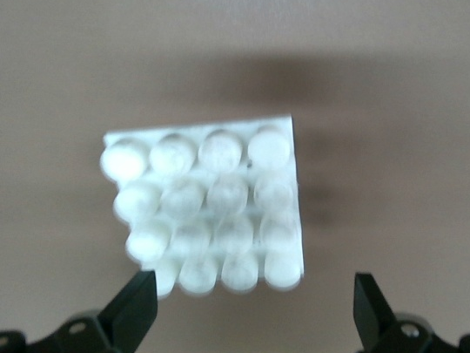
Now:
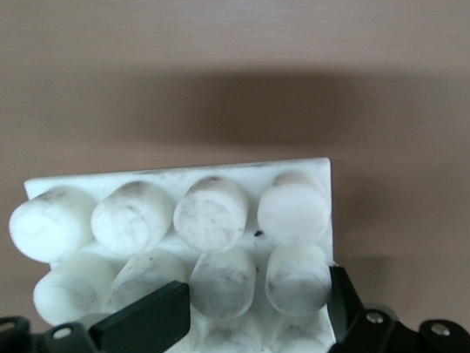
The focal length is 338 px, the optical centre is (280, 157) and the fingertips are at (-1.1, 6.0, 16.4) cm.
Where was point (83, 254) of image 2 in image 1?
[144, 177]
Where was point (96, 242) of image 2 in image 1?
[152, 170]
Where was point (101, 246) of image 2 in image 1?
[155, 172]
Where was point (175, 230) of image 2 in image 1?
[199, 160]
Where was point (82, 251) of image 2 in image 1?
[143, 176]
